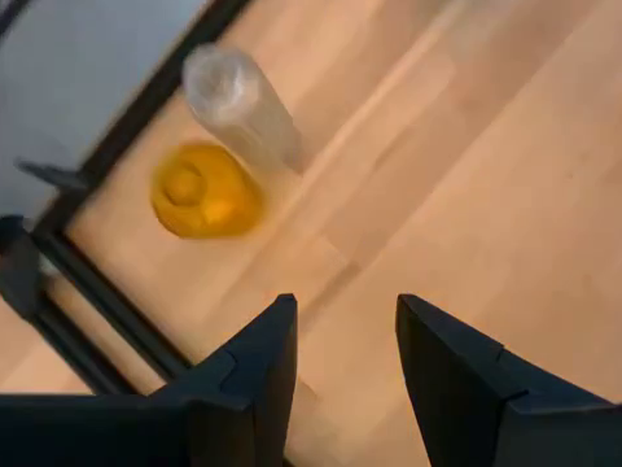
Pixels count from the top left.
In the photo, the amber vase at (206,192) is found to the left of the gripper.
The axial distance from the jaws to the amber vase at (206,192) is 18 centimetres.
